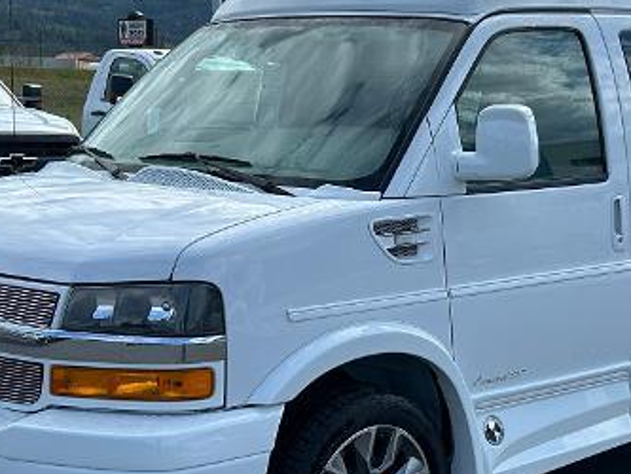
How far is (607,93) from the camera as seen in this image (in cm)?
535

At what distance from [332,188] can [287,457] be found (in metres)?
0.89

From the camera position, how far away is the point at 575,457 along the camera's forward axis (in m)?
5.17

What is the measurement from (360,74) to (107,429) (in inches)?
65.9

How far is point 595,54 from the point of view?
17.6ft

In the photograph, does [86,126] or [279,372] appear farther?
[86,126]

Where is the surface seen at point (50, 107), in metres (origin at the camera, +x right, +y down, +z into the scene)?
(-6.37, -3.12, 34.53)

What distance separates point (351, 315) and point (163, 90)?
1.66 m

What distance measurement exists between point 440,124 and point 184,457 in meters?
1.48

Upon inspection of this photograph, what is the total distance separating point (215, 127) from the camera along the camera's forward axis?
203 inches

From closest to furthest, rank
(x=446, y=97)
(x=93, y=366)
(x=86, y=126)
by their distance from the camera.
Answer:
(x=93, y=366) → (x=446, y=97) → (x=86, y=126)

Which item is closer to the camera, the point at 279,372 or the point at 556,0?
the point at 279,372

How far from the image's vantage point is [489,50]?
4982 millimetres

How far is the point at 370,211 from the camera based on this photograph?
444cm

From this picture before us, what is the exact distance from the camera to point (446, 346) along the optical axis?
183 inches

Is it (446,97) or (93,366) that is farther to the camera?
(446,97)

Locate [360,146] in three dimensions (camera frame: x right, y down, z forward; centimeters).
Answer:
(15, -30, 471)

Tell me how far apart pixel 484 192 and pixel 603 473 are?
2159mm

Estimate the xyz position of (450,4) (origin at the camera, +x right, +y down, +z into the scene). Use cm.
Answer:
(48, -82, 501)

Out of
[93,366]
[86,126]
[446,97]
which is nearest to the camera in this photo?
[93,366]

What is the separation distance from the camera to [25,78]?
42932mm

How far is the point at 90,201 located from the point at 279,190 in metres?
0.60

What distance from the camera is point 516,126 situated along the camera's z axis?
4.51m
